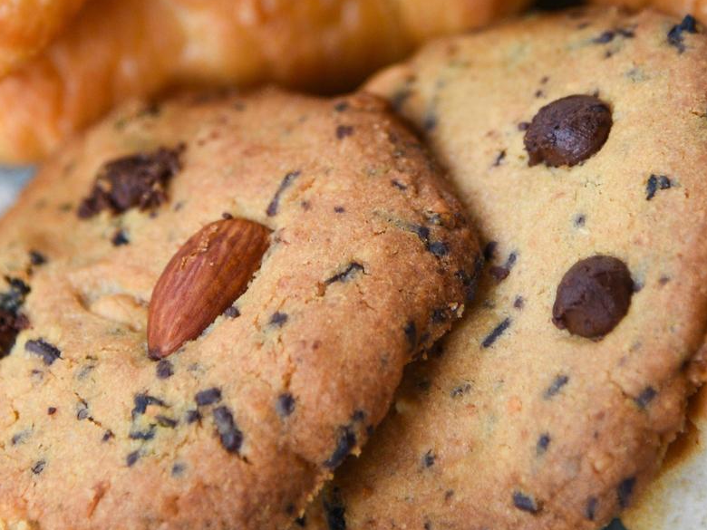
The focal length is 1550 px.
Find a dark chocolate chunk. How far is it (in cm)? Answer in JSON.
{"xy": [132, 183], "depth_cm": 22.2}
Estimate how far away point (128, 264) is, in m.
0.214
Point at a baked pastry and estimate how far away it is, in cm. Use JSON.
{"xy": [216, 23], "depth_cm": 24.3}
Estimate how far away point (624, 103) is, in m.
0.202
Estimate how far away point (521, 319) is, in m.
0.193
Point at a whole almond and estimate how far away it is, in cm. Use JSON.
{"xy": [203, 281], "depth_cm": 19.8}
